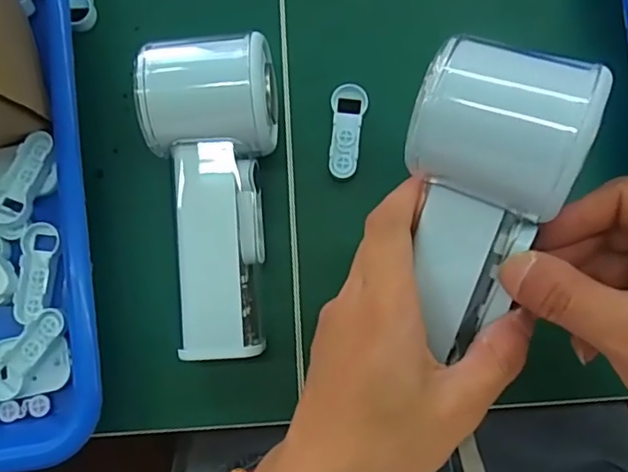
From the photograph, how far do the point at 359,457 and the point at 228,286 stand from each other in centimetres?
9.9

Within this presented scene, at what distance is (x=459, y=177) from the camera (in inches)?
8.26

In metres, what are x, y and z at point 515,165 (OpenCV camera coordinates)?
(0.070, -0.024, 0.194)

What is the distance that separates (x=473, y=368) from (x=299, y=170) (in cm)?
14.3

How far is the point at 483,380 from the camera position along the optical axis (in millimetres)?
209

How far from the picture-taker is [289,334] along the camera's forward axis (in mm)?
291

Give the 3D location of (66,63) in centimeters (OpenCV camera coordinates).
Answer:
(-12.3, -8.6, 28.7)

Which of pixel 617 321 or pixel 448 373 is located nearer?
pixel 617 321

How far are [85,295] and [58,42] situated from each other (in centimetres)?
12.8

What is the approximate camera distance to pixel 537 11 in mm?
318

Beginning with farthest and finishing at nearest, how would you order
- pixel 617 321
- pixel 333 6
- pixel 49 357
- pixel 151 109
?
pixel 333 6 → pixel 49 357 → pixel 151 109 → pixel 617 321

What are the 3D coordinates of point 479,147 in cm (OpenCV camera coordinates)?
(5.9, -3.1, 19.9)

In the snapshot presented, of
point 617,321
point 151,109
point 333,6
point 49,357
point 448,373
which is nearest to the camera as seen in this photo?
point 617,321

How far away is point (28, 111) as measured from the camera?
10.65 inches

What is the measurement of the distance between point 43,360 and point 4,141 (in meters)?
0.112

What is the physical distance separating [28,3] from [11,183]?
9.9 centimetres

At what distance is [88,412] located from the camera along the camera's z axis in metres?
0.263

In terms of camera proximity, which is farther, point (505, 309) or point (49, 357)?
point (49, 357)

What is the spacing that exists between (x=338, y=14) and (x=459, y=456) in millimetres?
271

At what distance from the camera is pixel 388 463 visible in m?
0.209

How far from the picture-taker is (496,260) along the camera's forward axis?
0.218m

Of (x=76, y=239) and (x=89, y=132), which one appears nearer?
(x=76, y=239)

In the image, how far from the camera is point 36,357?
282mm
